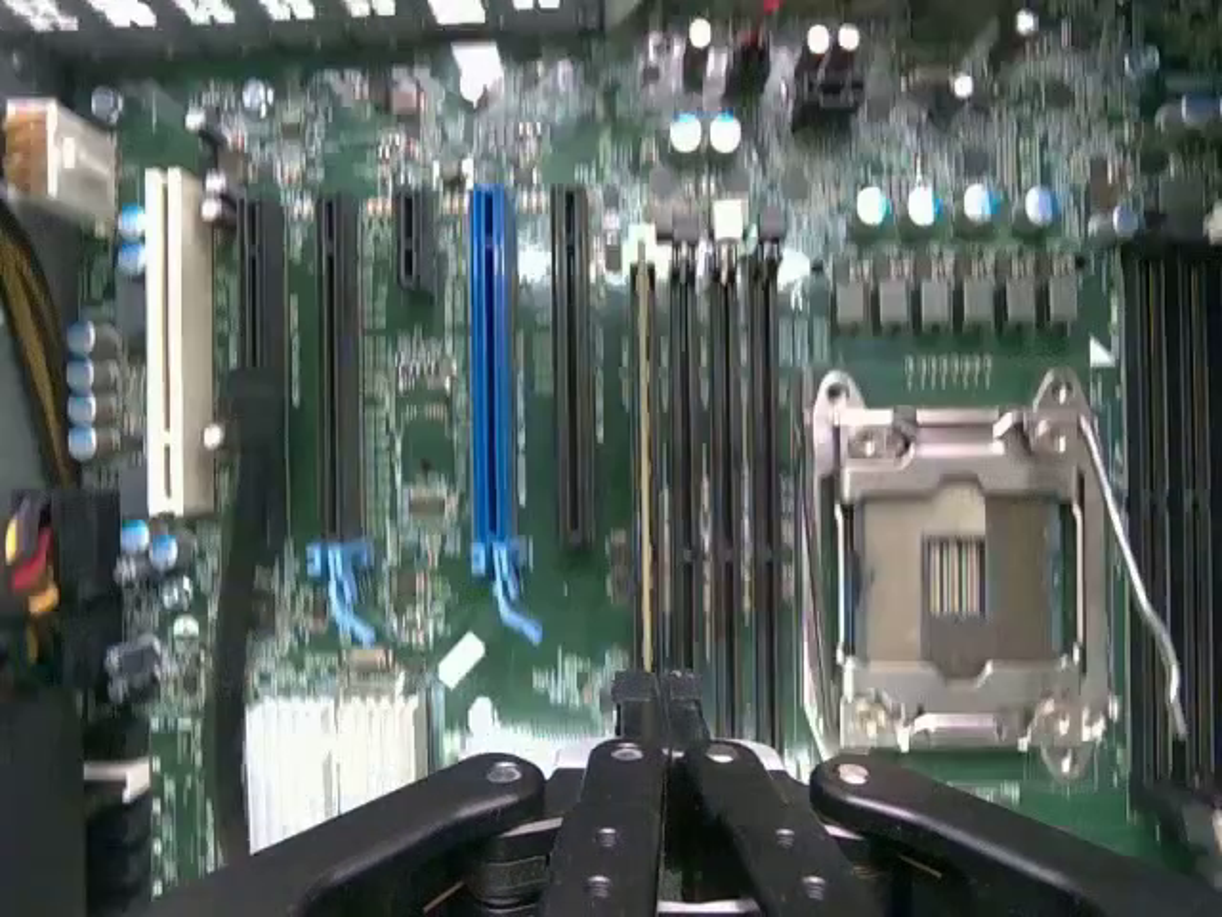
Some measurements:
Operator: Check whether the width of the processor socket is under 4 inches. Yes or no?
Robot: Yes.
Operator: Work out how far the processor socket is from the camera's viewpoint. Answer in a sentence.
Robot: The depth is 7.4 inches.
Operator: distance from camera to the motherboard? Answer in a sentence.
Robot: It's about 7.8 inches away.
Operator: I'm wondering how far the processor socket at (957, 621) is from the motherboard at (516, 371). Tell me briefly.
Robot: Straight line: 5.1 inches.
